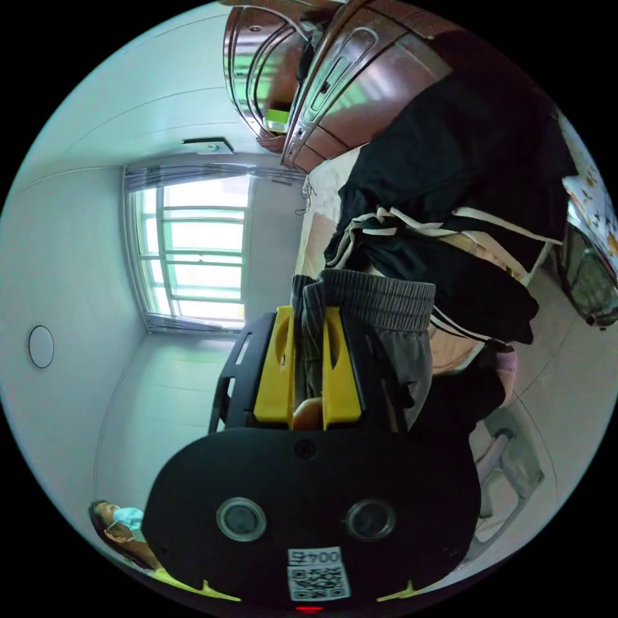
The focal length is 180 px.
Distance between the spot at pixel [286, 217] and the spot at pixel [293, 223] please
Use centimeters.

About 15.1 cm

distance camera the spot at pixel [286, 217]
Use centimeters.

About 245.3 cm

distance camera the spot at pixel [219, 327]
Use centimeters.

About 326.7 cm

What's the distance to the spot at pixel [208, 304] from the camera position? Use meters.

About 3.118 m

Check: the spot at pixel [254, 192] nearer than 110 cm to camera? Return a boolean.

False

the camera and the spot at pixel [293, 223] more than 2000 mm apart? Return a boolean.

True

